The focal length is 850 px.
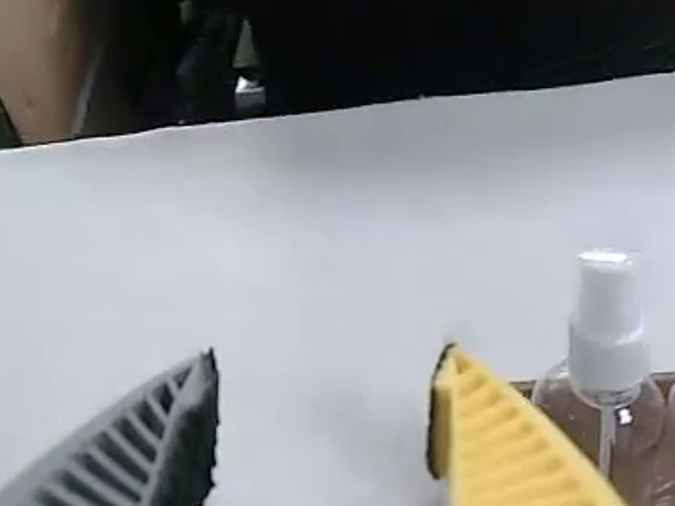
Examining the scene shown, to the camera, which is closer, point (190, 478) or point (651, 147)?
point (190, 478)

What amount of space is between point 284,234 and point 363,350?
0.301 feet

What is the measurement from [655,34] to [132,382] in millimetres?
450

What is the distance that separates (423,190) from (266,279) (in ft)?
0.343

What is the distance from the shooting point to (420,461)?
1.201ft

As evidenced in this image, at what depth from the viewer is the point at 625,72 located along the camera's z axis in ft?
2.100

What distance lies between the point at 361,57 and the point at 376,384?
33.3 cm

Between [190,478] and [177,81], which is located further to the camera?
[177,81]

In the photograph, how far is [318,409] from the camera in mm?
388

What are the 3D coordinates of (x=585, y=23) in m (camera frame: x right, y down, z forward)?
(0.175, -0.162, 0.601)

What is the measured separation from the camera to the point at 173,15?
6.512 ft

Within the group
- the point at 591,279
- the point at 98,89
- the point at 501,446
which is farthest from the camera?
the point at 98,89

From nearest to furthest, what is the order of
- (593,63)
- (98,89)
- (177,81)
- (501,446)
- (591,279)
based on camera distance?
(501,446) < (591,279) < (593,63) < (98,89) < (177,81)

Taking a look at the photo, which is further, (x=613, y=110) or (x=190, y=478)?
(x=613, y=110)

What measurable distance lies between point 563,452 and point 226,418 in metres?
0.298

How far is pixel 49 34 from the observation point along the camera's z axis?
125.9 cm

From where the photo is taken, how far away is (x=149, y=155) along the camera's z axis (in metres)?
0.526

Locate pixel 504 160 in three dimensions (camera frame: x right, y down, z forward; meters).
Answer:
(0.096, -0.053, 0.489)

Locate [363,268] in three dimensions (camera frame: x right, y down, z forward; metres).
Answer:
(0.014, 0.008, 0.444)

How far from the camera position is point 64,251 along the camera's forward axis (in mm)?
475

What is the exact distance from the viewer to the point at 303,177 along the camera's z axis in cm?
49.6

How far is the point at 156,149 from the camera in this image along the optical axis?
0.530 metres

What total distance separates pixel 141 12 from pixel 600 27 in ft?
4.463
